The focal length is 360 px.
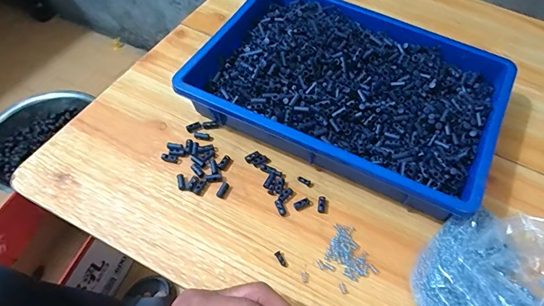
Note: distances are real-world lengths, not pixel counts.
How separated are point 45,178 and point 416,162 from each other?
1.386 feet

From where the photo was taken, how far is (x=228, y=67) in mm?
478

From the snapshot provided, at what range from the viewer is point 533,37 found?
56.9 cm

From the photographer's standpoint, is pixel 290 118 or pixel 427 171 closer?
pixel 427 171

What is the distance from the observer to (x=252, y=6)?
0.518 metres

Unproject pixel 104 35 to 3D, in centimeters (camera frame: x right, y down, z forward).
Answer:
(-57.0, -40.0, 135.3)

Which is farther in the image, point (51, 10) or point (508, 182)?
point (51, 10)

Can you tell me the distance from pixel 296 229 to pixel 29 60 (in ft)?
5.038

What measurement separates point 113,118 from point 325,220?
0.300 metres

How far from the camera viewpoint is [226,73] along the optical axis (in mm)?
471

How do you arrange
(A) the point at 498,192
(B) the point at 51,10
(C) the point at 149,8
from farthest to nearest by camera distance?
1. (B) the point at 51,10
2. (C) the point at 149,8
3. (A) the point at 498,192

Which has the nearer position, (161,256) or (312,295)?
(312,295)

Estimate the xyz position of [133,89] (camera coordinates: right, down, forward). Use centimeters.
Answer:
(-18.3, -8.3, 51.5)

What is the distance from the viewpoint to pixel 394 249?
372mm

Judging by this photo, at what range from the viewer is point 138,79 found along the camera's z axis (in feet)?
1.731

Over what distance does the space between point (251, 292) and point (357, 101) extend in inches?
10.08

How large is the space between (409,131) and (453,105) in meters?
0.069

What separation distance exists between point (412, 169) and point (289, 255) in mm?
162

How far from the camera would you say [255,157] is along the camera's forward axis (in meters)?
0.442

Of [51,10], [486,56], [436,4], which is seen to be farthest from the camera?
[51,10]

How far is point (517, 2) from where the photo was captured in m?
0.589

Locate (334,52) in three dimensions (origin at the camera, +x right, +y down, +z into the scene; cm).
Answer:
(8.4, -12.8, 47.0)

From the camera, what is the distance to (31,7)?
1512 mm
